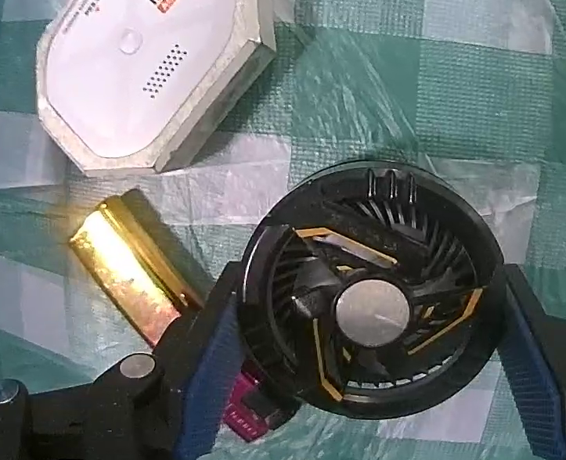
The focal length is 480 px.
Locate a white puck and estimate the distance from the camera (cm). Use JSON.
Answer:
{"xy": [153, 54], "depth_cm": 10.6}

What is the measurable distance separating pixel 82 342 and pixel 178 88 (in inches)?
3.71

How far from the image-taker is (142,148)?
0.366 feet

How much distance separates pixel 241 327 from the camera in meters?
0.113

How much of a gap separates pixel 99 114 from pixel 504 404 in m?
0.138

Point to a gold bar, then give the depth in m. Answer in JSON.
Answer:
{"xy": [126, 269], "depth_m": 0.129}

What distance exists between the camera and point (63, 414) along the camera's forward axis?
3.12 inches

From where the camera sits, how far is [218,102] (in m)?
0.111

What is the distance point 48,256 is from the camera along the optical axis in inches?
5.78

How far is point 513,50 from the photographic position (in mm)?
107

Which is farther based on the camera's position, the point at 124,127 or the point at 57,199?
the point at 57,199

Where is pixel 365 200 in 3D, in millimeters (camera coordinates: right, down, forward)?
(19, -7, 107)

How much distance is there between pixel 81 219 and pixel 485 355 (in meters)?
0.120

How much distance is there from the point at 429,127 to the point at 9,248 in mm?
142

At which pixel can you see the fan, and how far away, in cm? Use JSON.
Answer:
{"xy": [373, 300], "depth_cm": 10.6}

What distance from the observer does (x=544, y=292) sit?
0.119 metres

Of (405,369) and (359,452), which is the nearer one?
(405,369)

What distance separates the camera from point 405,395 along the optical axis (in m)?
0.108

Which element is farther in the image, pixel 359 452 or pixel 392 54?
pixel 359 452

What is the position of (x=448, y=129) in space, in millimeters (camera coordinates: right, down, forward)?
(42, -25, 115)
